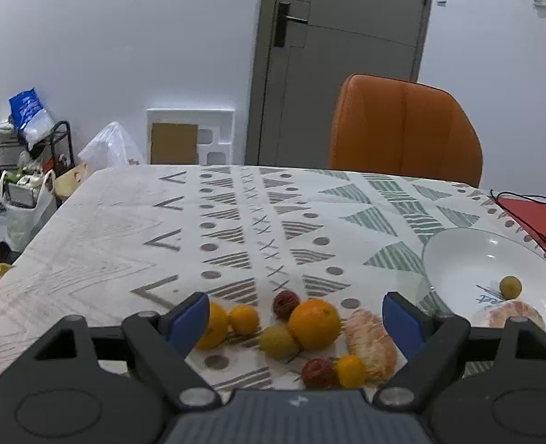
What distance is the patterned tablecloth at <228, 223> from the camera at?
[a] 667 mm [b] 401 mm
b

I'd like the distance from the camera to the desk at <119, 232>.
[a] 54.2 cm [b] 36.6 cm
b

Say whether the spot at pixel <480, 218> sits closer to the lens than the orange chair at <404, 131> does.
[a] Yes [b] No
a

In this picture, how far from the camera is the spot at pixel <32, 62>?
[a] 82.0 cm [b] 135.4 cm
b

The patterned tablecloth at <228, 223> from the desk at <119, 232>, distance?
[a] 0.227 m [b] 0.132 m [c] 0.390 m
b

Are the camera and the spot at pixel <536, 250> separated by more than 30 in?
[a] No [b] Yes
a

